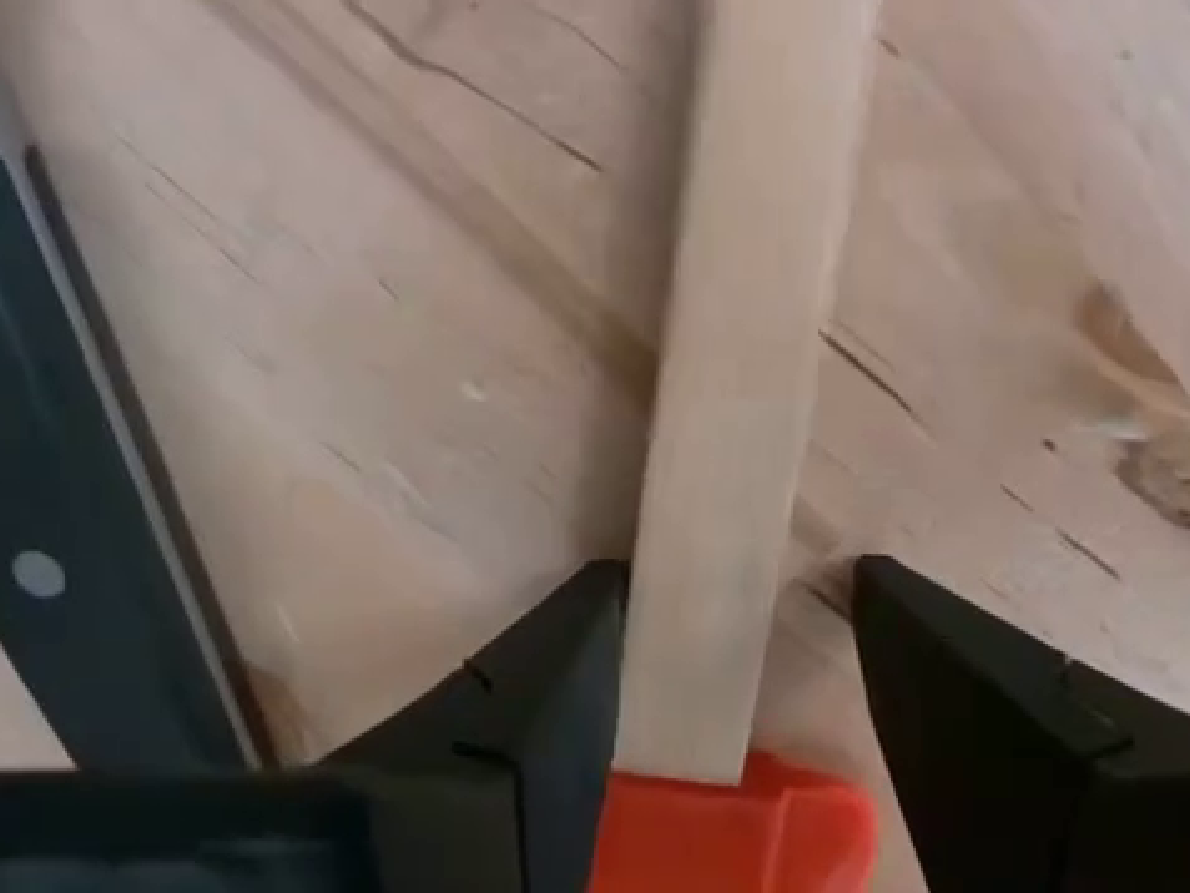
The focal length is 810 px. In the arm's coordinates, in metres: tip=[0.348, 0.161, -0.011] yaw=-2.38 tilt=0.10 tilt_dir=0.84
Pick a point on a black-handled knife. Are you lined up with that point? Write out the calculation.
Black-handled knife: at (13, 475)
Spot straight below the gripper: (753, 585)
Error right in the image: about -0.083 m
Error up in the image: about 0.021 m
Image right, in the arm's axes = (cos(yaw), sin(yaw)) = (cos(-2.38), sin(-2.38)) = (-0.724, -0.690)
Image up, in the arm's axes = (-sin(yaw), cos(yaw)) = (0.690, -0.724)
Move = error right * image right + error up * image up = -0.083 * (-0.724, -0.690) + 0.021 * (0.690, -0.724) = (0.075, 0.042) m
Target = tip + move = (0.348, 0.161) + (0.075, 0.042) = (0.423, 0.203) m
Distance to move = sqrt(0.075^2 + 0.042^2) = 0.086 m
Lined up (within 0.02 m)? 0.086 >= 0.02, so no
